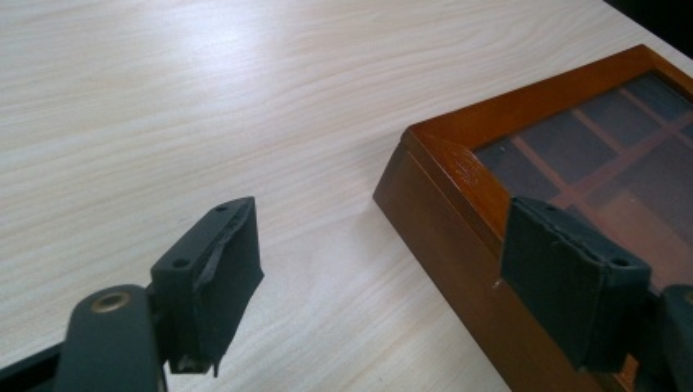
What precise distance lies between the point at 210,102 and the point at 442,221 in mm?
167

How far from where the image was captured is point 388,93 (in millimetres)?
278

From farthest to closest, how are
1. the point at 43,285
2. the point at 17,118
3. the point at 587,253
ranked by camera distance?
1. the point at 17,118
2. the point at 43,285
3. the point at 587,253

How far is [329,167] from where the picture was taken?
22.6cm

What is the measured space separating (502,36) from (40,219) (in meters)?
0.413

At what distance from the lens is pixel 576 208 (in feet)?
0.584

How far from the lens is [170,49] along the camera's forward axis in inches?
9.93

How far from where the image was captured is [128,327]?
2.12 inches

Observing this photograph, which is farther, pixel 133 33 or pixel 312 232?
pixel 133 33

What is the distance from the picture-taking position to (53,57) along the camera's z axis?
0.225m

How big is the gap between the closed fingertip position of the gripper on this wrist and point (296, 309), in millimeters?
84

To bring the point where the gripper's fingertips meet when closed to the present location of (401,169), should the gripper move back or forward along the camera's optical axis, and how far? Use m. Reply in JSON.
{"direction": "forward", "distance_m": 0.074}

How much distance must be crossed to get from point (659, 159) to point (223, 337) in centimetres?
26.6

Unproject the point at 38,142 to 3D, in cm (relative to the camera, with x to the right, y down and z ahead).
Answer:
(-16.8, -2.9, 19.1)

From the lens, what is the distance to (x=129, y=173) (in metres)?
0.193

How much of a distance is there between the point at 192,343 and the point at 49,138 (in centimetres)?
19.7

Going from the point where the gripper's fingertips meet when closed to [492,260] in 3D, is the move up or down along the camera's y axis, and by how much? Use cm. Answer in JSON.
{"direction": "down", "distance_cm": 2.1}

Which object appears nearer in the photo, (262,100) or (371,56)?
(262,100)

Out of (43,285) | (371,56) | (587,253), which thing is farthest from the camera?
(371,56)

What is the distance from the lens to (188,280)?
6.2 centimetres

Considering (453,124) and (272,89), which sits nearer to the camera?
(453,124)

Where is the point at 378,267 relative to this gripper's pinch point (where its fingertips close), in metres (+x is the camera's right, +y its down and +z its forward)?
(0.008, 0.032, 0.082)

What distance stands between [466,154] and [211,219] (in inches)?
5.14

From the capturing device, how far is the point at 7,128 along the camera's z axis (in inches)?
7.57

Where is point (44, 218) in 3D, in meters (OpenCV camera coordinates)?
(-0.147, 0.011, 0.171)

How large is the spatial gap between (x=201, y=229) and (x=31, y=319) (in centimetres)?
13.2

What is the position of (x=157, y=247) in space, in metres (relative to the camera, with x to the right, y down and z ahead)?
(-0.094, 0.025, 0.175)
